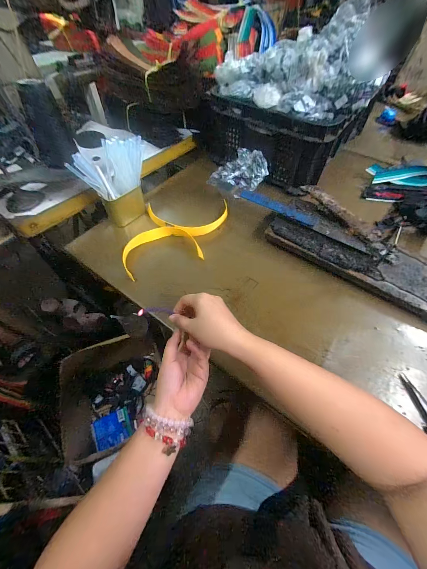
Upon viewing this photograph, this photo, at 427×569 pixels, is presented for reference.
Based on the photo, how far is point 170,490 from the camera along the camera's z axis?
36.8cm

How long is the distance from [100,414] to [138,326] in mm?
396

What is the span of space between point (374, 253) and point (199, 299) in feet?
1.245

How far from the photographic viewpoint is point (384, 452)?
0.224m

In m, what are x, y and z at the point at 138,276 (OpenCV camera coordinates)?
(-0.180, -0.019, 0.558)

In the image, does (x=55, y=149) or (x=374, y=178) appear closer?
(x=55, y=149)

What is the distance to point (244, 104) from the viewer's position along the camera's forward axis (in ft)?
2.015

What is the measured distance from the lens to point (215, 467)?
0.407 meters

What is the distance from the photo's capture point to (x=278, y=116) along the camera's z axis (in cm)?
59.9

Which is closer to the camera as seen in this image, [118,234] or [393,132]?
[118,234]

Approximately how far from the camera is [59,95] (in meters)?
0.752

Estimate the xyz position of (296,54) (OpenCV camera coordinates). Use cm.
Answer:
(19.4, -53.6, 54.2)

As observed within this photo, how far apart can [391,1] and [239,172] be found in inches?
59.44

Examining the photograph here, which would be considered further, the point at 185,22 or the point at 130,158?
the point at 185,22

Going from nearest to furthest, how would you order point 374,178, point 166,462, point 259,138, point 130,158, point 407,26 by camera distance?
point 166,462, point 130,158, point 259,138, point 374,178, point 407,26

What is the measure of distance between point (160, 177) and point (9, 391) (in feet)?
2.723

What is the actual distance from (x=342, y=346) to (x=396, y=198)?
552 mm

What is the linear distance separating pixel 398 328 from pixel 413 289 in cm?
9.3

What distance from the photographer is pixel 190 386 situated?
324 mm

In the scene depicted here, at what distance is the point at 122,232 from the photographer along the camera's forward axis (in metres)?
0.623

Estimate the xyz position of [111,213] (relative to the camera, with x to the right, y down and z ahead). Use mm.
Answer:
(-256, -176, 581)

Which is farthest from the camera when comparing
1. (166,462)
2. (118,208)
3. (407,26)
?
(407,26)

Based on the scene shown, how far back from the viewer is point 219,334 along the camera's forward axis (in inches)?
11.86
